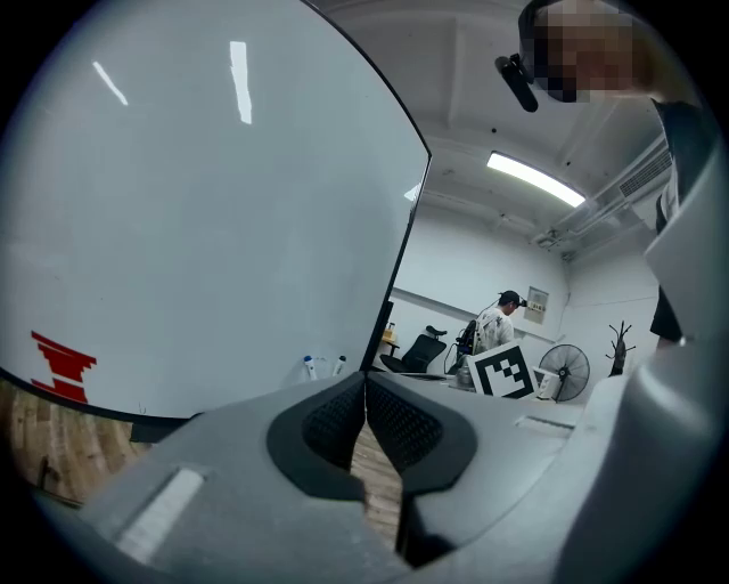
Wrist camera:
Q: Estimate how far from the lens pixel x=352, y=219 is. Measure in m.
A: About 0.357 m
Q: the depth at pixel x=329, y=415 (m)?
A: About 0.068 m
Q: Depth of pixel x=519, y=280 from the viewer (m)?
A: About 2.466 m
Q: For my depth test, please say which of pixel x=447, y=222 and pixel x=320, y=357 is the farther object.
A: Pixel x=447, y=222
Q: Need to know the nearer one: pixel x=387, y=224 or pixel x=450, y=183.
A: Pixel x=387, y=224
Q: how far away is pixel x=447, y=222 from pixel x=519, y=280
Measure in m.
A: About 1.705 m
